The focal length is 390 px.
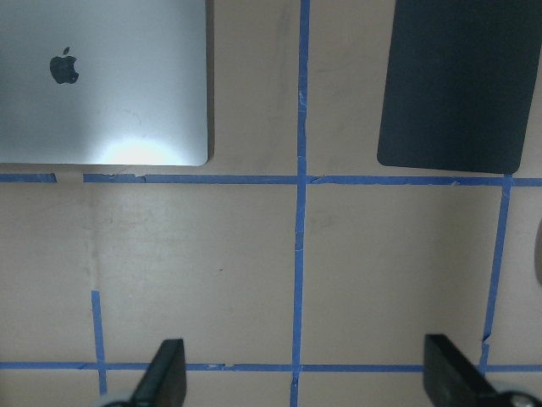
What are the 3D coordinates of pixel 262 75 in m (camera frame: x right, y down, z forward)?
(-0.015, -0.136, 0.426)

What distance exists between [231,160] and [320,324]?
22.9cm

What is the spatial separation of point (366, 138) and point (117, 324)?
0.37 m

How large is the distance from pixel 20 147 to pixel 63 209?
3.25 inches

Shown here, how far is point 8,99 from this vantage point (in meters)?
0.42

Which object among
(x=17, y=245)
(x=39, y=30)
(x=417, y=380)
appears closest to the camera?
(x=39, y=30)

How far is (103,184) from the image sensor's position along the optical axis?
1.470 feet

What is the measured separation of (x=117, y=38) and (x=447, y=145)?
37.9 centimetres

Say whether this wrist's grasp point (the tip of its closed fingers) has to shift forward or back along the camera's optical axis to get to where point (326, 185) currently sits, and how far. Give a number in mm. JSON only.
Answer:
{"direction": "forward", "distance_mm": 291}

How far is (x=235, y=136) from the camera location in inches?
17.27

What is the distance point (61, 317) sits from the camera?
18.90 inches

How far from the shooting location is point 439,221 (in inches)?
18.15

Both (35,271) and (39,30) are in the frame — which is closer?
(39,30)

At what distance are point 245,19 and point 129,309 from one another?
36.4 centimetres

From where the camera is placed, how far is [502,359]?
49.8 centimetres

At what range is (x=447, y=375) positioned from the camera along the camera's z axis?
0.13 metres

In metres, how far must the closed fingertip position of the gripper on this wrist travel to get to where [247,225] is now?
0.30

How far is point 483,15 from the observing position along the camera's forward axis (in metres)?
0.41

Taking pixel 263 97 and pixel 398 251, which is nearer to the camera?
pixel 263 97

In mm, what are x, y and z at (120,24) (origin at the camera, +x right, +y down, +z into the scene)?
(-163, -186, 410)

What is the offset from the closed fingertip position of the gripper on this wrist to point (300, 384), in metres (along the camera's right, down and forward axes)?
(0.020, 0.176, 0.342)

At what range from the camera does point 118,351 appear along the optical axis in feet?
1.61

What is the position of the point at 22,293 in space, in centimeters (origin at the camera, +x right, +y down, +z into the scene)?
(-30.8, 11.3, 47.3)

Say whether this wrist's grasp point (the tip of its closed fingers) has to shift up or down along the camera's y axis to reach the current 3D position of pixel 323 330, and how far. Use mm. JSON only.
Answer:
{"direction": "down", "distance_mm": 101}

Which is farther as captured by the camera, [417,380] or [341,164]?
[417,380]

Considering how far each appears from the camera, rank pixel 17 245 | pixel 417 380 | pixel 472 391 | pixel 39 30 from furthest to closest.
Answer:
pixel 417 380
pixel 17 245
pixel 39 30
pixel 472 391

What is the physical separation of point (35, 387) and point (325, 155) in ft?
1.54
